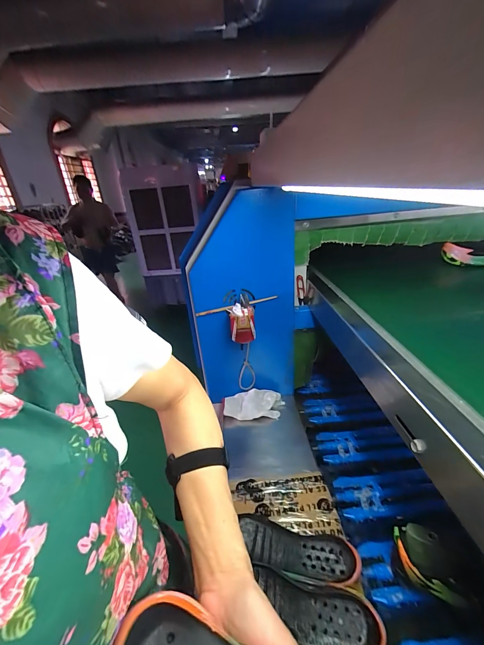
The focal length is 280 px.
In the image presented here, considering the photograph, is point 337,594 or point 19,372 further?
point 337,594

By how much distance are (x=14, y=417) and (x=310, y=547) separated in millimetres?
577

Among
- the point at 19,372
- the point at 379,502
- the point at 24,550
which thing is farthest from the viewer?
the point at 379,502

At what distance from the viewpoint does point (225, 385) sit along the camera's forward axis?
883 mm

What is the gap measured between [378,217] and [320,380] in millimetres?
575

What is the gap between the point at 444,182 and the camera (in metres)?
0.666

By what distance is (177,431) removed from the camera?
36.5 centimetres

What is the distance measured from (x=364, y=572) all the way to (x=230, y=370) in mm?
537

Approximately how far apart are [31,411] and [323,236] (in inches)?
29.13

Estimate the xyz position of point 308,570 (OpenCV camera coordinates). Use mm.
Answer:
(115, 433, 494)

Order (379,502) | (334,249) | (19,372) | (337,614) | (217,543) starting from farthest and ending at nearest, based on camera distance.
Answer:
(334,249) → (379,502) → (337,614) → (217,543) → (19,372)

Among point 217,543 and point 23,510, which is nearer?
point 23,510

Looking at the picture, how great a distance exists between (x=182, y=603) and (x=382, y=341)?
430 mm

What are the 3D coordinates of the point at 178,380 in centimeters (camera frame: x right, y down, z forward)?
(-8.1, 7.4, 36.3)

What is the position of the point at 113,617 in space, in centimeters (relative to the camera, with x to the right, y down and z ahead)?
(-8.4, 19.3, 18.5)

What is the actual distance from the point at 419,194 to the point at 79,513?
2.765 ft

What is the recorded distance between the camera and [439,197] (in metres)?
0.698

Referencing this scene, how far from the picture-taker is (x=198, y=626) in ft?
0.762

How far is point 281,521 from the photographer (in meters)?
0.583

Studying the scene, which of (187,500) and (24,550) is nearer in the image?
(24,550)

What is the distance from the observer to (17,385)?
16.4cm

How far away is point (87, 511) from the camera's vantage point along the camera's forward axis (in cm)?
17.6

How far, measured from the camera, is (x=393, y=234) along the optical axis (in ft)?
2.514
